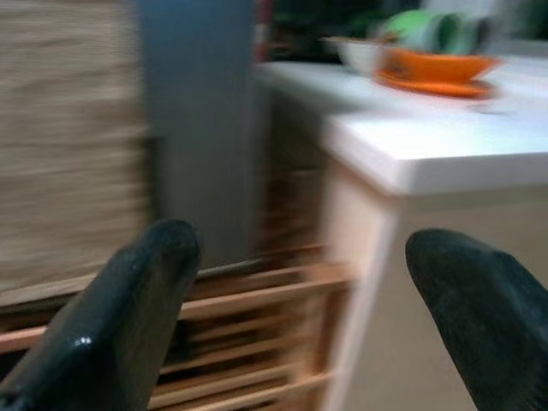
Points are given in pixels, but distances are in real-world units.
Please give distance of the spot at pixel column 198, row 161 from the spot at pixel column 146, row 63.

approx. 8.2 cm

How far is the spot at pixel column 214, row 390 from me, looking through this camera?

approx. 43.2 cm

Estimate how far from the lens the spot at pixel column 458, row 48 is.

approx. 60.0 cm

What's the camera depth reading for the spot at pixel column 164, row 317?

approx. 8.1 cm

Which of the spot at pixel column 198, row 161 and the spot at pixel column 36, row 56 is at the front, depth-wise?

the spot at pixel column 36, row 56

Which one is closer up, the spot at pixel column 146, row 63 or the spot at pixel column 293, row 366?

the spot at pixel column 146, row 63

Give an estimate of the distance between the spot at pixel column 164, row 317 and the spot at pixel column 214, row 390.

approx. 41.1 cm

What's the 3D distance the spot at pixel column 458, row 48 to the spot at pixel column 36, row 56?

approx. 62.7 cm

